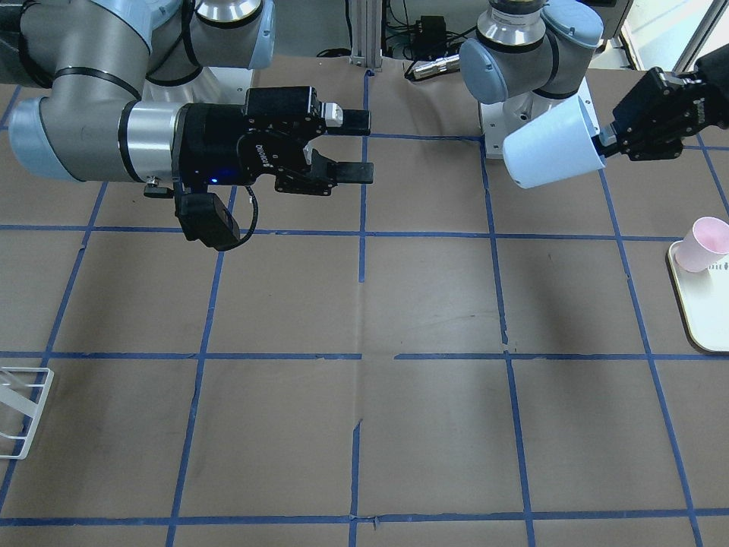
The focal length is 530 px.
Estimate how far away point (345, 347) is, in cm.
85.9
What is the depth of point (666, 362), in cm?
87.0
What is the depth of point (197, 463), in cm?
76.2
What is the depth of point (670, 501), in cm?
76.6
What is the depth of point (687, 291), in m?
0.940
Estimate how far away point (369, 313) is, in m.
0.893
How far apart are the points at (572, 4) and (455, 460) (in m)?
0.816
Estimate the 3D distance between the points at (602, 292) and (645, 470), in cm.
30.0
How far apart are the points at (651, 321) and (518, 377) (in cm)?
26.2
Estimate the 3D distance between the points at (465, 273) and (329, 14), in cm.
186.5
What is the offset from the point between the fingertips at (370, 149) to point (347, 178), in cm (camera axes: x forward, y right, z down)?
3.9, -2.7, 2.1
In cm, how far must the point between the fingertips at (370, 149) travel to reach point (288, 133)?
7.9
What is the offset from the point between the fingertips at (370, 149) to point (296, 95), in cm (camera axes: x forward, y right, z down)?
-6.8, -5.8, -2.8
